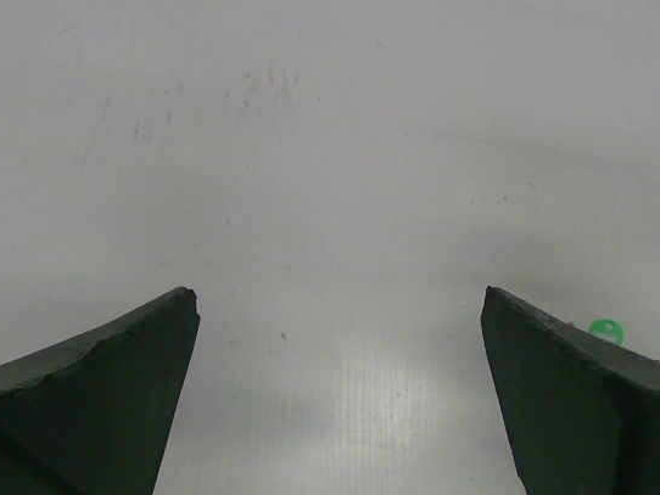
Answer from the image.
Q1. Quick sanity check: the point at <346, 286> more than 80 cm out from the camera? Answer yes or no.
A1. No

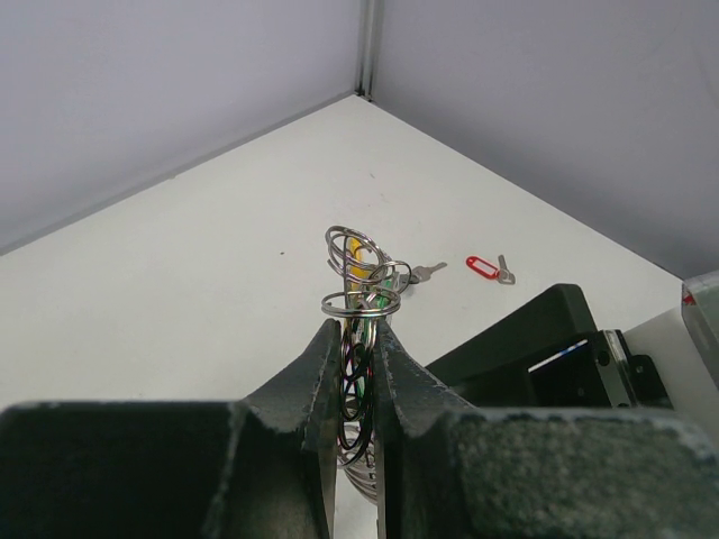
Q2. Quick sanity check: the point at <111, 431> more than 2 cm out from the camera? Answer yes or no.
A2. Yes

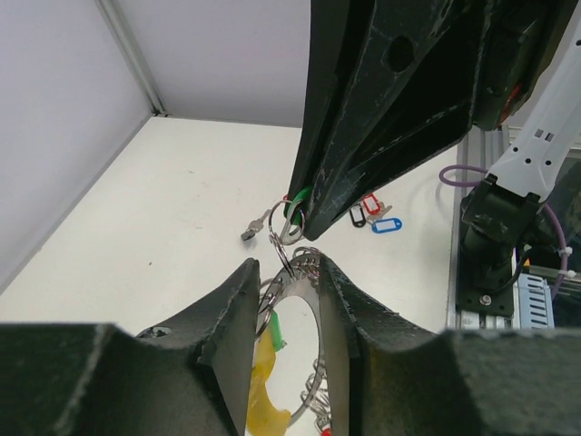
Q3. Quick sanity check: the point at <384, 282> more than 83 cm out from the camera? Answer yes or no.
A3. No

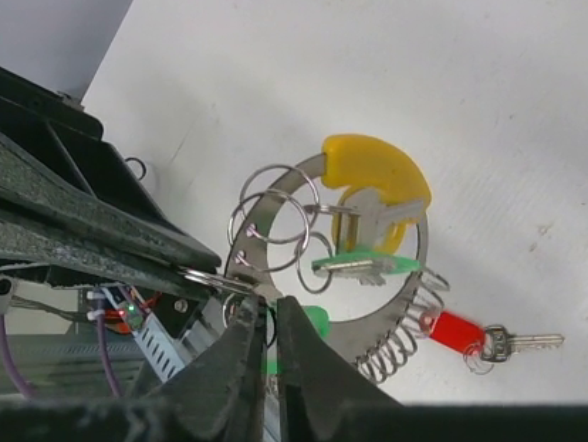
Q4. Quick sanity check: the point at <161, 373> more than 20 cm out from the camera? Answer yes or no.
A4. Yes

